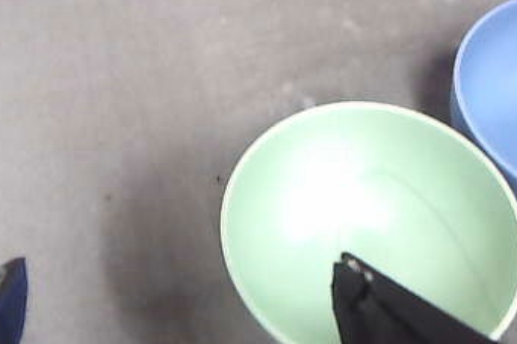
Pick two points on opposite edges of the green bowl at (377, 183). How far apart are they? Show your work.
True span ≈ 14.8 cm
Edge pixels: (225, 262), (513, 198)
Span in pixels = √((513 − 225)² + (262 − 198)²) = 295 px
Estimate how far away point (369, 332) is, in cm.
11.3
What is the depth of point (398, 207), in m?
0.406
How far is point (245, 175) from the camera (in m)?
0.369
